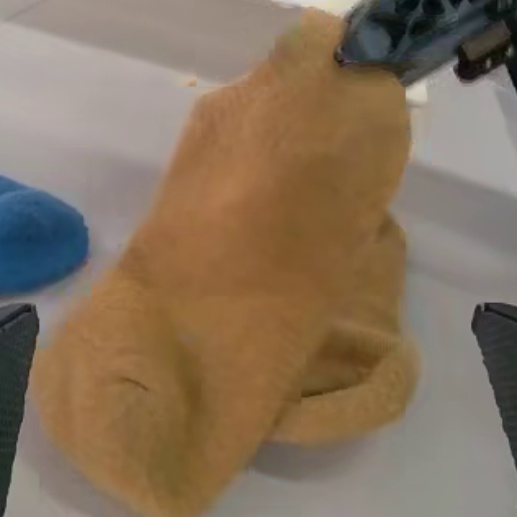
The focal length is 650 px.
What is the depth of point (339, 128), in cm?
18.6
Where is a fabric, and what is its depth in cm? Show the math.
Position in the image: (241, 328)
Opposite edges: (139, 510), (404, 93)
Apparent span = sqrt((404 - 139)**2 + (510 - 93)**2) = 494 px
Real span ~ 14.2 cm
Depth = focal length * real span / apparent span = 650 * 14.2 / 494 = 18.7 cm
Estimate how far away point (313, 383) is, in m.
0.218
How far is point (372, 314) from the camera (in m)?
0.253
